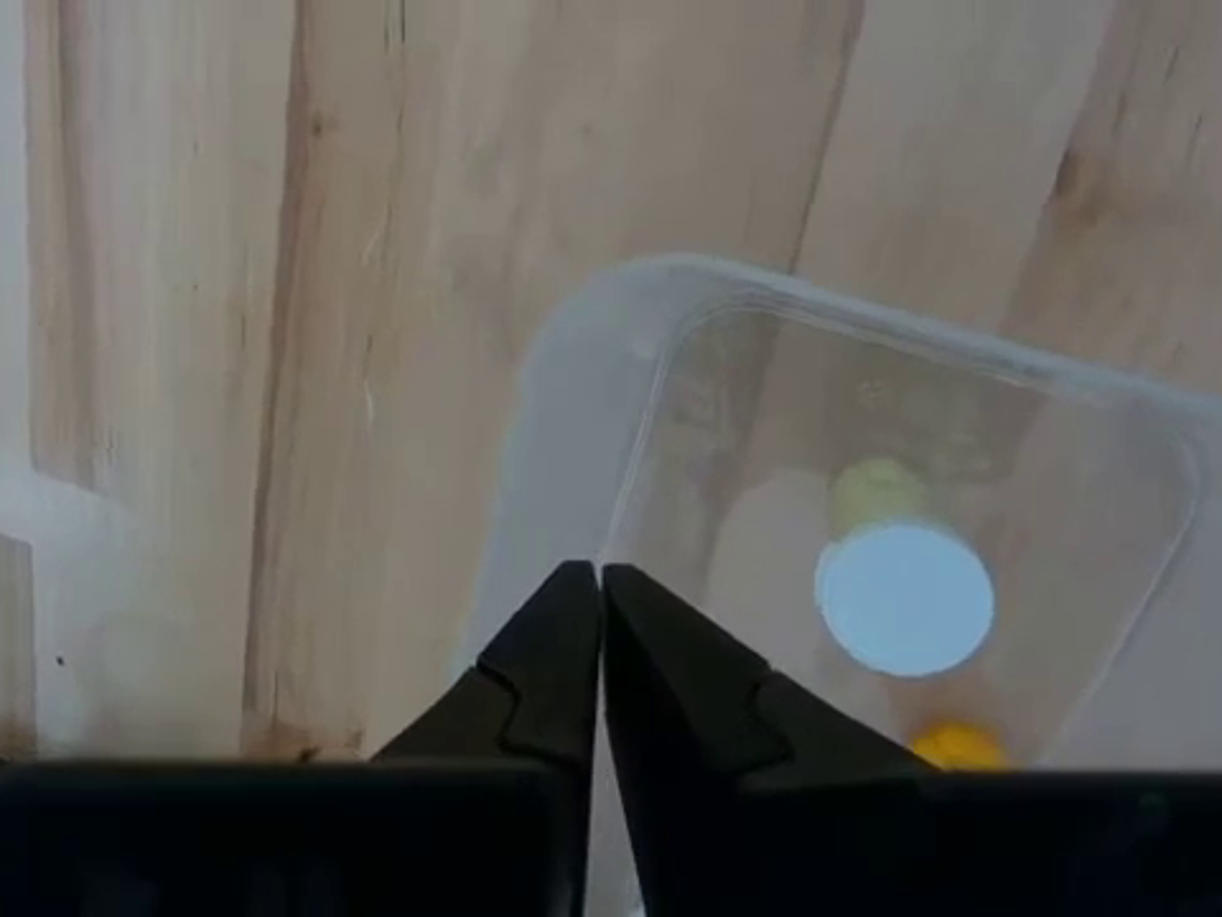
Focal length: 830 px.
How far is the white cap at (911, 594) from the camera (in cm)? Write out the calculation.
Physical size ≈ 2.7 cm
Edges: (834, 633), (980, 560)
Size in pixels = √((980 - 834)² + (633 - 560)²) = 163 px
Distance = focal length · physical size / size in pixels = 830 · 2.7 / 163 = 13.7 cm
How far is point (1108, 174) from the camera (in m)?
0.170
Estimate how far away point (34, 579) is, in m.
0.298
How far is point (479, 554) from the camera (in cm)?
23.9
